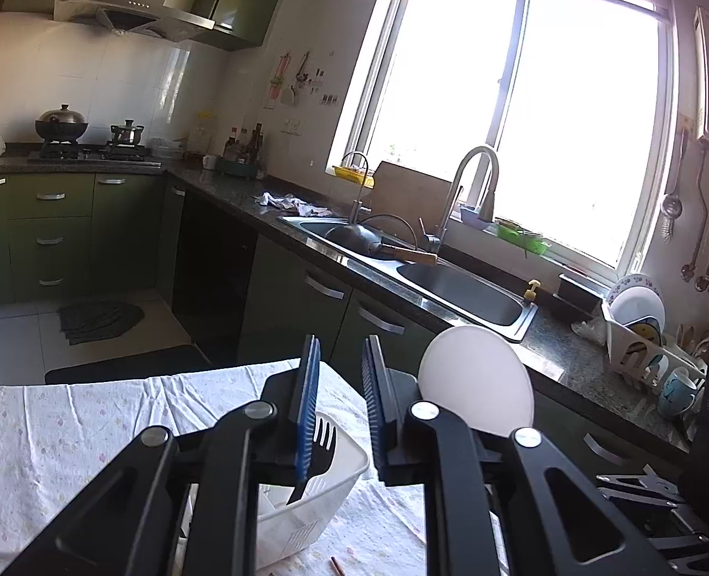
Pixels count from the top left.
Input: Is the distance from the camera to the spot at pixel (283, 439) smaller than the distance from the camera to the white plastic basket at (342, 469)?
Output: Yes
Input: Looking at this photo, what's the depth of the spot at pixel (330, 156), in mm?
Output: 1535 mm
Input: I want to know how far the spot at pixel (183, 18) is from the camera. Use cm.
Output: 112.3 cm
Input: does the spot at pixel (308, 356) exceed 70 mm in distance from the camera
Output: Yes
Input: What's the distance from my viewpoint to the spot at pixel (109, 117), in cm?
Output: 142.4 cm
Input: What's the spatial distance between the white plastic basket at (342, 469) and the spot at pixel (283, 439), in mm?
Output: 159 mm
